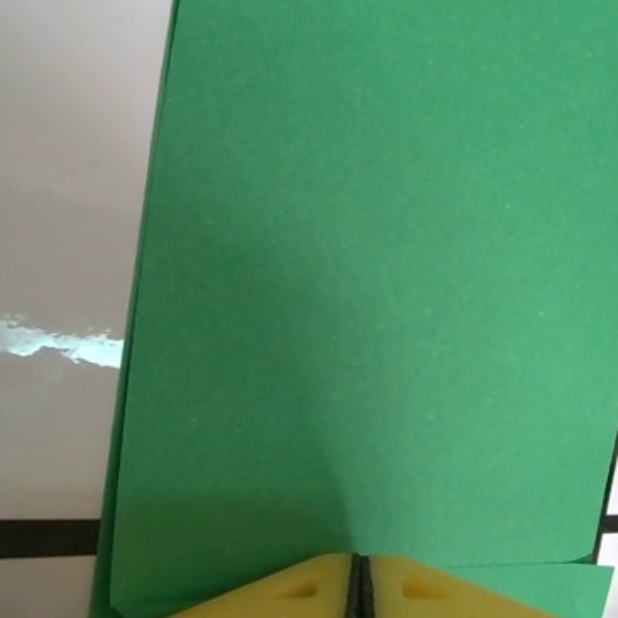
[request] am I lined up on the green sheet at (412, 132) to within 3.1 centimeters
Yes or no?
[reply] No.
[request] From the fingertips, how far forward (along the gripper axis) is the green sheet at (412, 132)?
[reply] 1.1 inches.
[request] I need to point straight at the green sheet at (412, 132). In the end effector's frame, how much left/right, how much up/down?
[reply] Right: 0.3 inches; up: 2.2 inches.
